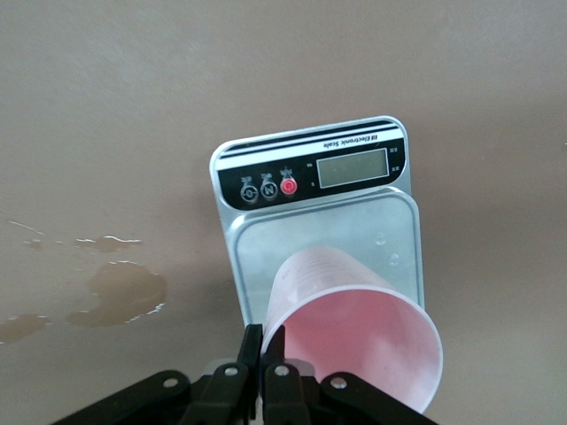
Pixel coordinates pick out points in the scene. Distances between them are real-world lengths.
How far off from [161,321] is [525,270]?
1.124ft

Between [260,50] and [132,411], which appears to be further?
[260,50]

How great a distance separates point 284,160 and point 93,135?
0.137 meters

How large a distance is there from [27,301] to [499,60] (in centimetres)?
42.0

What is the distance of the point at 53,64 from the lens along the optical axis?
0.227 m

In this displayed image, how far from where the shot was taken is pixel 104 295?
274mm

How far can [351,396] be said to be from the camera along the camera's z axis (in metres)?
0.103

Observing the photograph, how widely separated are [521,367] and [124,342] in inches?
15.65

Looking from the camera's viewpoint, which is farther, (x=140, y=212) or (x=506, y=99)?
(x=506, y=99)

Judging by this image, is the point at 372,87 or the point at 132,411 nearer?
the point at 132,411

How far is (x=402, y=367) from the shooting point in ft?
0.544

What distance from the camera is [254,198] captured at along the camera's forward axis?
0.251 meters

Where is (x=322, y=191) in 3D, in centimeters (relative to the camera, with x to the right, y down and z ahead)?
(2.8, -1.9, 25.9)

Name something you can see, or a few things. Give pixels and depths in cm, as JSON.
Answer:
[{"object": "cup", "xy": [354, 328], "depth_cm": 21.3}, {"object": "scale", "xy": [328, 230], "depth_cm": 25.5}]

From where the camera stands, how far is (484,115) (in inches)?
11.16

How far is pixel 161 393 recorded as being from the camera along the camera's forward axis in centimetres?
10.4

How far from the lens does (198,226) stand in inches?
10.68

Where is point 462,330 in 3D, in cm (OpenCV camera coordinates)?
(17.5, 11.3, 33.8)
